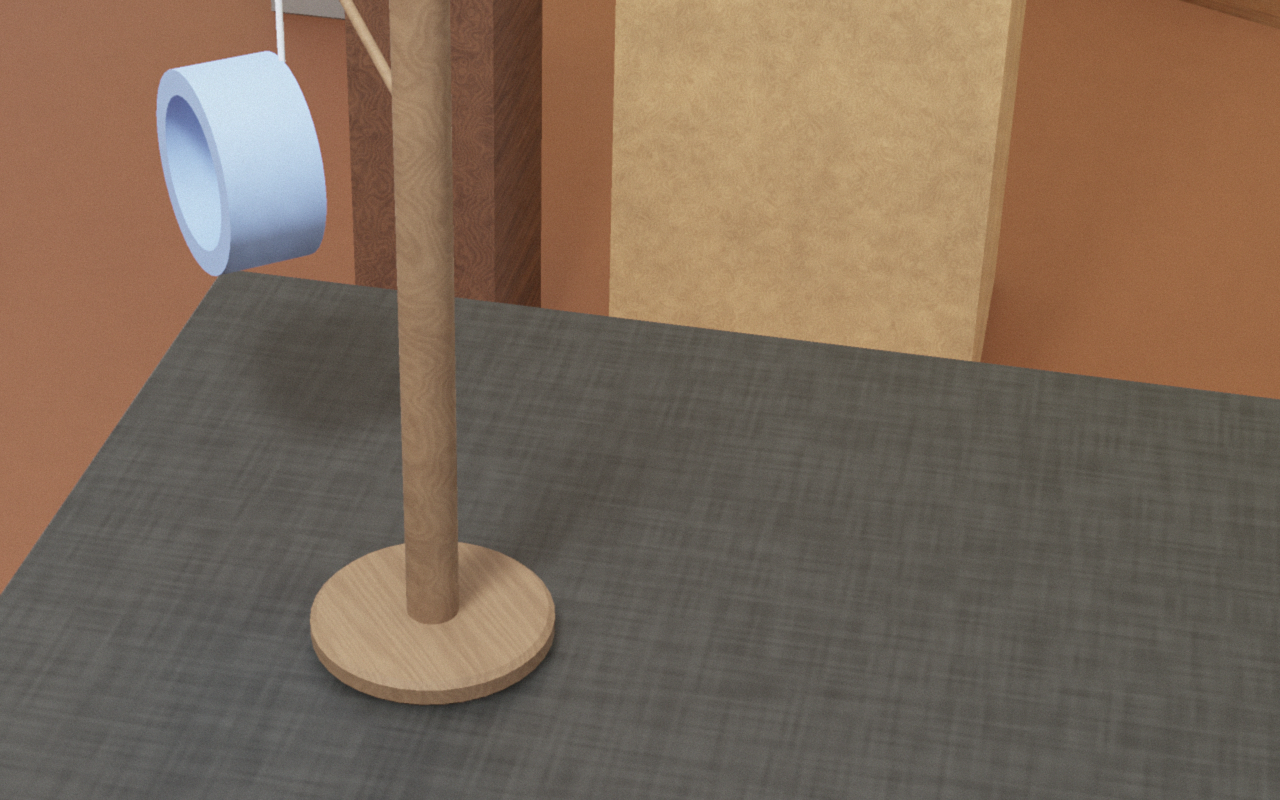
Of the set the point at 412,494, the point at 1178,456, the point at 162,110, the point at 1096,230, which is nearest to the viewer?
the point at 412,494

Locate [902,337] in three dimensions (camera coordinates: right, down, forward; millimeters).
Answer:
(244, -58, 2410)

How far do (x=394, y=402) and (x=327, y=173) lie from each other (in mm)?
1701

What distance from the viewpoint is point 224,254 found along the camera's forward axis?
1.225 meters

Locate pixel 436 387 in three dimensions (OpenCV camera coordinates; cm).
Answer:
(-9.0, -0.6, 114.5)

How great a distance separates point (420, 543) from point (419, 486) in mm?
32

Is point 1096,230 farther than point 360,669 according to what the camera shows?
Yes

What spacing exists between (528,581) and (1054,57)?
229.0 centimetres

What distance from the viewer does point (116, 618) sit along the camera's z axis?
1.235m

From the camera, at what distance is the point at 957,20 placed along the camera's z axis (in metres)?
2.233

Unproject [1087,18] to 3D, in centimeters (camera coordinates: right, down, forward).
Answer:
(60.4, -51.5, 349.8)

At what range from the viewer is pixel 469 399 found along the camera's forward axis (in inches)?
55.37

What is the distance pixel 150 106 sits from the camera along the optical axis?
126.07 inches

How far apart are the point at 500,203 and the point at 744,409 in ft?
3.427

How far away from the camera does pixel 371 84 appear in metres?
2.348

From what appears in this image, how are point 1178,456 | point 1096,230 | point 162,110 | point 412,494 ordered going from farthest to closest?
point 1096,230
point 1178,456
point 162,110
point 412,494

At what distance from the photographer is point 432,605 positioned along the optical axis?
1209mm

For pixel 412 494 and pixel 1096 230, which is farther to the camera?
pixel 1096 230

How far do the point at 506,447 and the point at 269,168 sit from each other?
0.766 feet

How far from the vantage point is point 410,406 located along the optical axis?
115.2 centimetres

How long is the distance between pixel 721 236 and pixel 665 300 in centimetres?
9.1

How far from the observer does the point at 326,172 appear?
306.7 centimetres
